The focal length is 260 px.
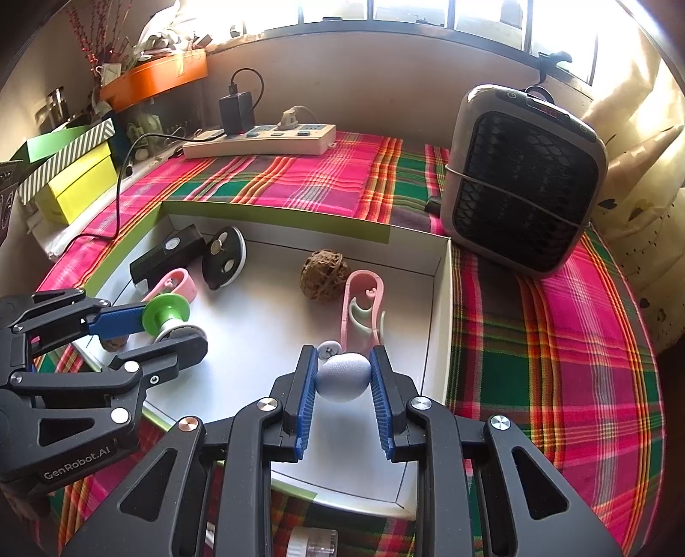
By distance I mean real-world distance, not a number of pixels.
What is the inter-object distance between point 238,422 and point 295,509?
64 millimetres

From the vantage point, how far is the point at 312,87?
0.39 meters

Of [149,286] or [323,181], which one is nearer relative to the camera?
[149,286]

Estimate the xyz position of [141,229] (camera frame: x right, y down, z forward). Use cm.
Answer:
(-17.0, -5.0, 17.4)

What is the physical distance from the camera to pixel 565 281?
0.18 m

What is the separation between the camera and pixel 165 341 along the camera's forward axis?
106 mm

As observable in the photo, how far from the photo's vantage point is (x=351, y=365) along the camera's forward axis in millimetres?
103

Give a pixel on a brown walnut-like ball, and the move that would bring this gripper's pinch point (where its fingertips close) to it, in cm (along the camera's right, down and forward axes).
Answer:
(323, 274), offset (-1.0, -4.4, 1.5)

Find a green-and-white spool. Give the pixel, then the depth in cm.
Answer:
(169, 315), 12.6 cm

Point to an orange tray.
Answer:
(154, 77)

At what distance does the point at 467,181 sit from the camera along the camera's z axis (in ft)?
0.50

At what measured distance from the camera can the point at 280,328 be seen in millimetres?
150

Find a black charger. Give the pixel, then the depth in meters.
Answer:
(237, 113), 0.308 meters

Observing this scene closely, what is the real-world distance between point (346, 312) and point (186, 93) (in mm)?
615

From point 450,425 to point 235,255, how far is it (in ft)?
0.49

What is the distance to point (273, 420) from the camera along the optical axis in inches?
2.90

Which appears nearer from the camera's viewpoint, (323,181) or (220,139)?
(323,181)

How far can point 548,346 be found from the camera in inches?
5.41

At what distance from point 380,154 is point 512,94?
231 mm

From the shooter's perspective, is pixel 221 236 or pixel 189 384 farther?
pixel 221 236

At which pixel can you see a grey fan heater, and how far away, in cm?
(526,180), 12.7 cm

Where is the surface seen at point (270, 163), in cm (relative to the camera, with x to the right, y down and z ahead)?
(-9.0, -16.0, 30.5)
